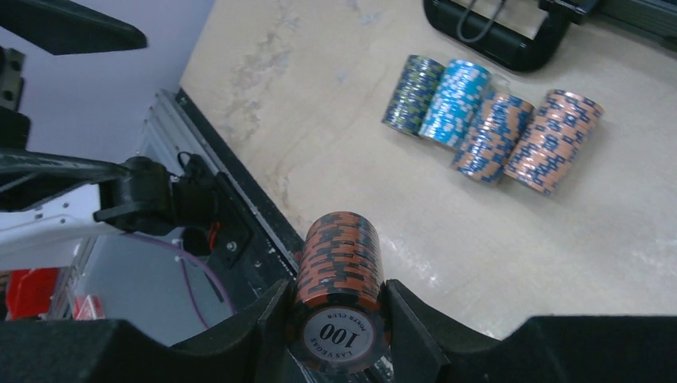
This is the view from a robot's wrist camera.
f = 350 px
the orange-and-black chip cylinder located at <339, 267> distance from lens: 13.4cm
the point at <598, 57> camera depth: 25.9cm
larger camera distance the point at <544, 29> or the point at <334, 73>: the point at <334, 73>
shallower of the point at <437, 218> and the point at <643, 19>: the point at <643, 19>
